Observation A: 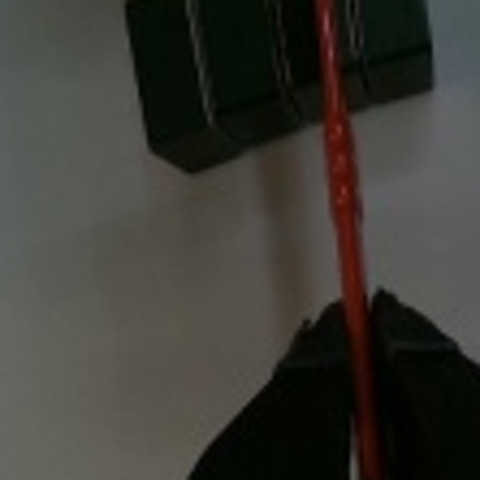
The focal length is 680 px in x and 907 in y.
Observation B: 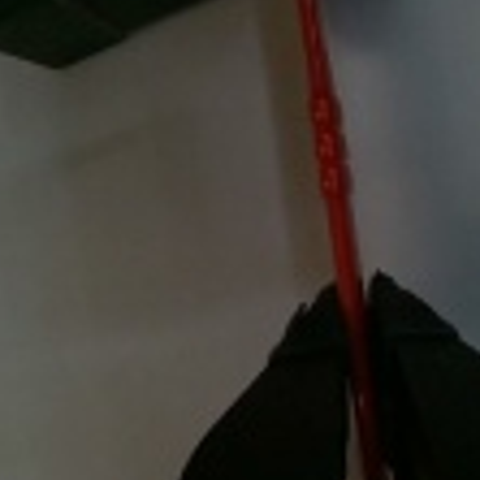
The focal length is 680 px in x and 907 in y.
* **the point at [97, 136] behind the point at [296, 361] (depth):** 7 cm.
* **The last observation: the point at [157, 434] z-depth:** 18 cm.
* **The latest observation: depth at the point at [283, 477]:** 8 cm.
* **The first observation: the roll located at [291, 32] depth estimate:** 20 cm.
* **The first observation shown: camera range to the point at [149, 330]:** 25 cm.
